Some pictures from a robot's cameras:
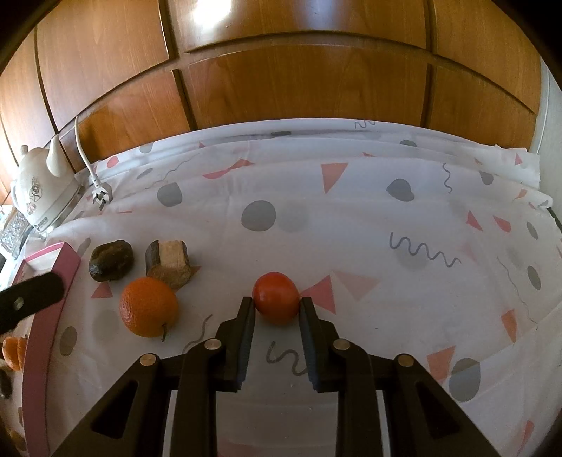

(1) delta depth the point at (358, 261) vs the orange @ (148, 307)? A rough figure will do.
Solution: 0.04 m.
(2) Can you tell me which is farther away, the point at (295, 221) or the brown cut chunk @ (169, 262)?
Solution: The point at (295, 221).
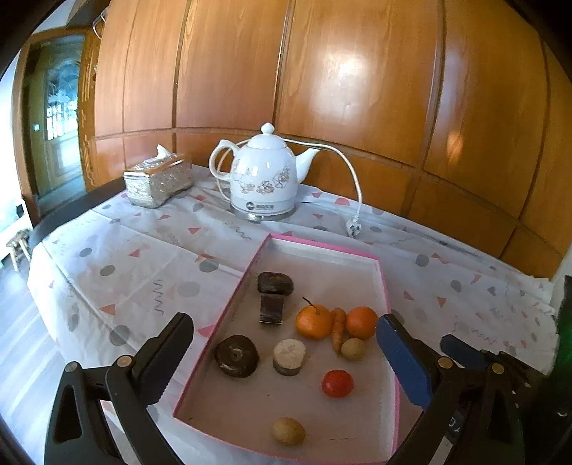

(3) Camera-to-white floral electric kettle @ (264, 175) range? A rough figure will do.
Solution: 0.40 m.
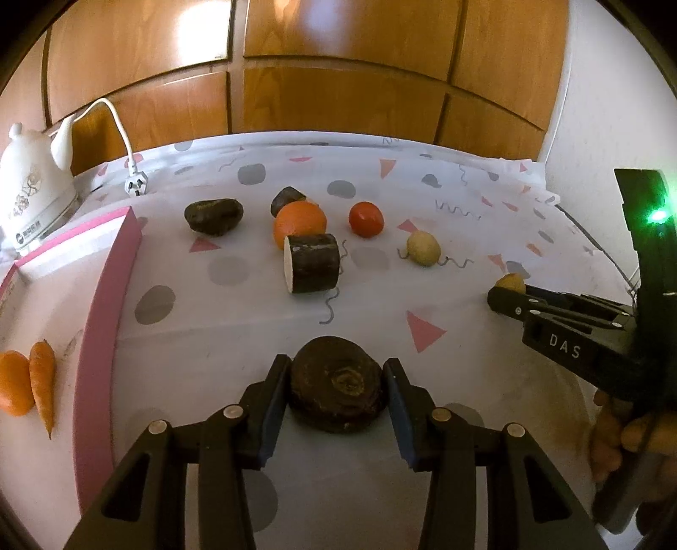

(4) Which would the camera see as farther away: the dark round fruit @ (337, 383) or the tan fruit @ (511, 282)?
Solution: The tan fruit.
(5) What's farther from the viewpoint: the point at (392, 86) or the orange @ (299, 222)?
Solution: The point at (392, 86).
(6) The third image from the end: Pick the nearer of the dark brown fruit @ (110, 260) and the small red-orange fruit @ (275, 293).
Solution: The small red-orange fruit.
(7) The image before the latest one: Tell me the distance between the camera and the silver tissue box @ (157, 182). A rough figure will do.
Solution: 0.45 m.
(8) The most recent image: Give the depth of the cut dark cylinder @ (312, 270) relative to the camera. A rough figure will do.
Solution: 0.14 m.
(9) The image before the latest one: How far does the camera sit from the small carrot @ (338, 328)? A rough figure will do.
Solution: 0.23 m.
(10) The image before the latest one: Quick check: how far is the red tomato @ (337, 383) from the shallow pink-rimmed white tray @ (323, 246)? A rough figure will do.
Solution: 0.22 m.
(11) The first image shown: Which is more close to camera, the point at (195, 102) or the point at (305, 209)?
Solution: The point at (305, 209).
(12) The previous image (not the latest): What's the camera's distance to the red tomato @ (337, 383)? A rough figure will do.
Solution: 0.17 m.
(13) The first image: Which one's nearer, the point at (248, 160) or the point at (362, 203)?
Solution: The point at (362, 203).
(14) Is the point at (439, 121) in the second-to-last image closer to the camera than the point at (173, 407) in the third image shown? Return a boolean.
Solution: False
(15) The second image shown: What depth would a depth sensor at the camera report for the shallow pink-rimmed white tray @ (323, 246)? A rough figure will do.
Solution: 0.35 m.
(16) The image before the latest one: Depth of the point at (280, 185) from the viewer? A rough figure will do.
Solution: 0.42 m.
